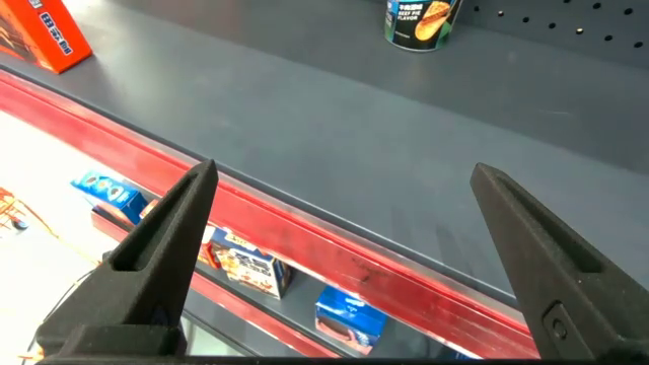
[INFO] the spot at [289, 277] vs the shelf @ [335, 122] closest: the shelf @ [335, 122]
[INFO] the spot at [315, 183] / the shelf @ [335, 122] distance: 6.7 centimeters
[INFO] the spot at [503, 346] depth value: 20.1 centimeters
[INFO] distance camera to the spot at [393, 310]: 22.5 centimeters
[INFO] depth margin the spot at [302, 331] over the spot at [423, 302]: 32.3 centimeters
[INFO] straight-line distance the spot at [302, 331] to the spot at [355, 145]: 38.4 centimeters
